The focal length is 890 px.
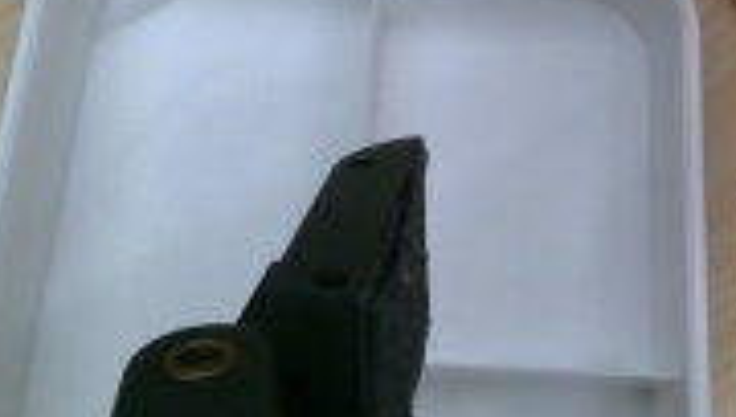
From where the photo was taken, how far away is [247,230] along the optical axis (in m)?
0.228

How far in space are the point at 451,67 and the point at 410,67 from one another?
0.43 inches

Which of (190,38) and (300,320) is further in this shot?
(190,38)

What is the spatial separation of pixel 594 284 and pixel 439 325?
0.040m

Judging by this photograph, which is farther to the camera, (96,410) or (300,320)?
(96,410)

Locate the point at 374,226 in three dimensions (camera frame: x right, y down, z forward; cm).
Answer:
(0.1, 0.2, 8.7)

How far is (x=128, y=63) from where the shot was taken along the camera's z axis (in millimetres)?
242

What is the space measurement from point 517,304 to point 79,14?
13.2 cm

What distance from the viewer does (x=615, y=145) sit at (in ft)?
0.745

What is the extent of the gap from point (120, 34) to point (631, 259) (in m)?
0.145

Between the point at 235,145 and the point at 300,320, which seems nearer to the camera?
the point at 300,320

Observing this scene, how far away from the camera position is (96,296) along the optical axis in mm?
227

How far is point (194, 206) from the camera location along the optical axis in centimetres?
23.1

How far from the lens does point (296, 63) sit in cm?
23.9

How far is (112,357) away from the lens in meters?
0.222

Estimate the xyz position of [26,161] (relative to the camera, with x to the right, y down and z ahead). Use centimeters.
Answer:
(-7.6, -1.1, 21.6)

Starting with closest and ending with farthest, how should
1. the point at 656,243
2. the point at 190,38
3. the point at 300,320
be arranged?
the point at 300,320 → the point at 656,243 → the point at 190,38

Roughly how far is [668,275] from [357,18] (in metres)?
0.107

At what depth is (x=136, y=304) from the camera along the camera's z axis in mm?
225

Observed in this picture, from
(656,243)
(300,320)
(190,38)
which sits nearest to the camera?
(300,320)

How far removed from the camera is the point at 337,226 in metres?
0.088

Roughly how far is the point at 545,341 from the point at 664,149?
5.6 cm

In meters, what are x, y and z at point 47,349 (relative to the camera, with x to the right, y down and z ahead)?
(-0.073, 0.033, 0.224)
